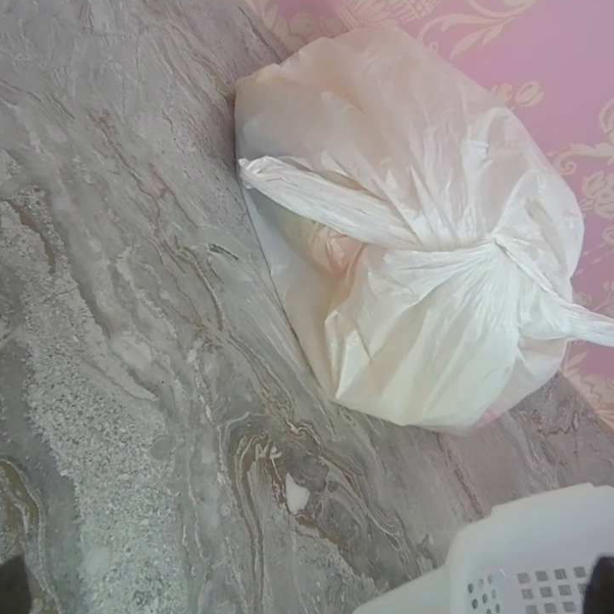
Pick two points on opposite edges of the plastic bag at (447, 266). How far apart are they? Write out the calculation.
Real size ≈ 18.8 cm
Edge pixels: (314, 373), (561, 177)
Size in the image = √((561 − 314)² + (373 − 177)²) = 315 px
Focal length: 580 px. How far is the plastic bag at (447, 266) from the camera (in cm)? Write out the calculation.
Distance = focal length × real size / size in the image = 580 × 18.8 / 315 = 34.6 cm
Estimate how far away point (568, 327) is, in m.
0.344
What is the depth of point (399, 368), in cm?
34.7
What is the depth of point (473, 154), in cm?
33.2
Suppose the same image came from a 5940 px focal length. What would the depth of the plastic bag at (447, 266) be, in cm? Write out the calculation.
Distance = focal length × real size / size in the image = 5940 × 18.8 / 315 = 354.5 cm
